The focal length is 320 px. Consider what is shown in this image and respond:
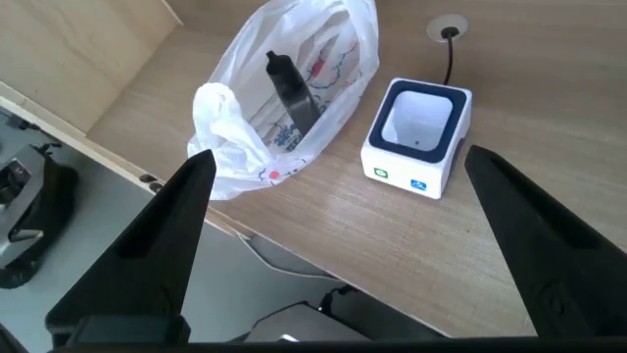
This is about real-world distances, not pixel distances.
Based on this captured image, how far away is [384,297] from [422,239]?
0.076 metres

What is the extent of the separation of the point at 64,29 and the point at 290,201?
532 mm

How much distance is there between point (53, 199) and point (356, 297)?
1.466 meters

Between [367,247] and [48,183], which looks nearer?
[367,247]

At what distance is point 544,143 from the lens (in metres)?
0.366

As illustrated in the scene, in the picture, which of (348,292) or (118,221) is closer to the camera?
(348,292)

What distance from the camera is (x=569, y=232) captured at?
0.079m

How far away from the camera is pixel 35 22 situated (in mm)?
539

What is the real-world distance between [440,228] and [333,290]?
763mm

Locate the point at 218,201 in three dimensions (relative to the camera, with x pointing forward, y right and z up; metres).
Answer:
(0.466, -0.137, -0.037)

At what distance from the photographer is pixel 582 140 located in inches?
13.99

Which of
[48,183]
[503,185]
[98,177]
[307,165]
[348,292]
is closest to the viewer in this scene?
[503,185]

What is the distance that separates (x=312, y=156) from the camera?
1.368 ft

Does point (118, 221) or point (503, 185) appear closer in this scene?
point (503, 185)

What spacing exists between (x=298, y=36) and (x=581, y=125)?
409mm

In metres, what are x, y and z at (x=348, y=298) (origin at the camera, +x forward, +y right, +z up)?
(1.030, 0.113, -0.394)

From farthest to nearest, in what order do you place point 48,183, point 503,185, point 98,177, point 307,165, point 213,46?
point 98,177
point 48,183
point 213,46
point 307,165
point 503,185

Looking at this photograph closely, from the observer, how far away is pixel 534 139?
37.2 cm

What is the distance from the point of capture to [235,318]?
114.2cm

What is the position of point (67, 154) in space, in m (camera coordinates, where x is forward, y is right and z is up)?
(1.870, -1.449, 0.127)

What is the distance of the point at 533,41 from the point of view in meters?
0.435

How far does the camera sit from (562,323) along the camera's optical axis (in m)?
0.075

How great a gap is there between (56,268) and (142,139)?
4.498ft
